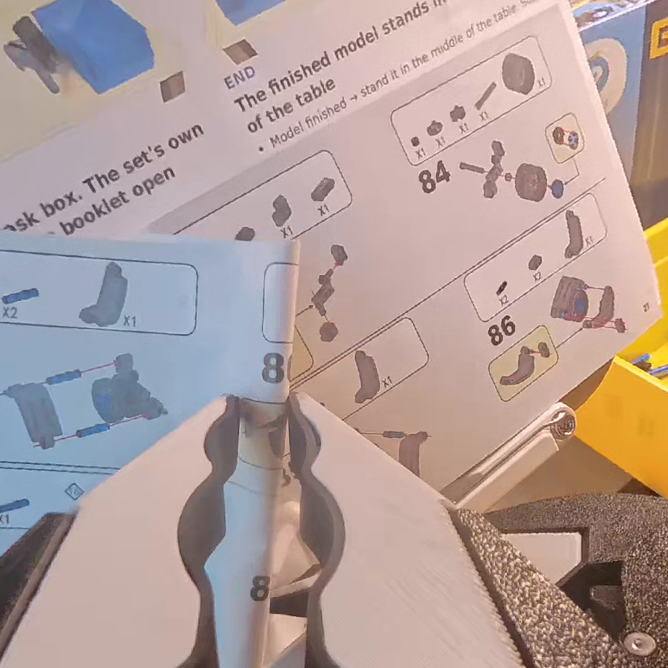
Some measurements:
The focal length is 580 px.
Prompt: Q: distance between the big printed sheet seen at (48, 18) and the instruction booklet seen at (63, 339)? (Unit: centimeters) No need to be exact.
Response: 9 centimeters

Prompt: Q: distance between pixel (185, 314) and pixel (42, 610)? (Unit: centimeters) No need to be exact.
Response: 9 centimeters

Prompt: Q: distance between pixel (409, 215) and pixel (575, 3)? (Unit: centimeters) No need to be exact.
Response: 27 centimeters

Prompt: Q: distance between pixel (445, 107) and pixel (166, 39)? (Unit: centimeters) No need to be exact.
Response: 10 centimeters

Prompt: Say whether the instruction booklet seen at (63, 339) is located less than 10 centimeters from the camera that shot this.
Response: No

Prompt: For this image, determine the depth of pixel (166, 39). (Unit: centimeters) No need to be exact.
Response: 19 centimeters

